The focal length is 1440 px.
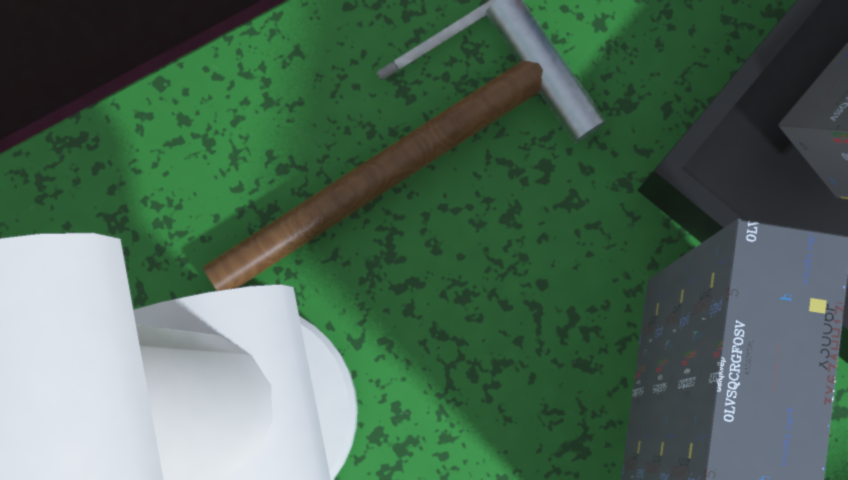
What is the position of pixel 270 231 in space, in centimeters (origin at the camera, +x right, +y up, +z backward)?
(-10.3, 0.6, -96.7)

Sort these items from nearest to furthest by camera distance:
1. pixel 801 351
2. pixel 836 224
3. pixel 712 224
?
pixel 801 351 < pixel 712 224 < pixel 836 224

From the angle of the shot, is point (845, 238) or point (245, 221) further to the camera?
point (245, 221)

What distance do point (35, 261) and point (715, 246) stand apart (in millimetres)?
380

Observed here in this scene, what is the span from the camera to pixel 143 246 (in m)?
0.99

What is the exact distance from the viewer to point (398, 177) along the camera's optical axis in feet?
3.20

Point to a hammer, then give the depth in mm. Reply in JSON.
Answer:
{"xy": [425, 145], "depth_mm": 973}

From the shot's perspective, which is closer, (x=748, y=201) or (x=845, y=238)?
(x=845, y=238)

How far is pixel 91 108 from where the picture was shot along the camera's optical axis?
1.00 metres

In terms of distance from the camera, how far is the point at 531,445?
97.2cm

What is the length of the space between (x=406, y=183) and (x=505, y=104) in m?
0.09

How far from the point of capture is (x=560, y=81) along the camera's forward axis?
0.98 meters

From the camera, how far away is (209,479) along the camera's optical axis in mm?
713

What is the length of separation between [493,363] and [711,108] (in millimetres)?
224

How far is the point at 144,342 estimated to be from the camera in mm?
614

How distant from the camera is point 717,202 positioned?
3.013ft

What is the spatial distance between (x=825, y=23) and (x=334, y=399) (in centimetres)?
43.1

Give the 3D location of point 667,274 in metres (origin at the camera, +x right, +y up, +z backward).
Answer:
(0.152, -0.022, -0.901)
